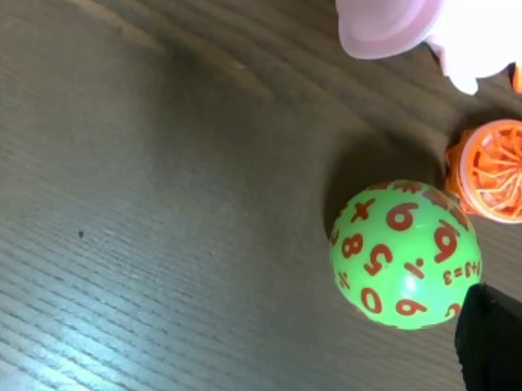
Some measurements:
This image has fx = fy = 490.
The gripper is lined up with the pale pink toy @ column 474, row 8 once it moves 0.125m right and 0.024m up.
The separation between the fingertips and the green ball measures 0.129m.
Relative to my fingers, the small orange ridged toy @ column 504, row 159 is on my right.
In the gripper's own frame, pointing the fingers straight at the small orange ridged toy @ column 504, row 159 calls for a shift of 0.144m right and 0.045m down.
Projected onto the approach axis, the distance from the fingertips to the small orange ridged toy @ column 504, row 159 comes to 0.144m.
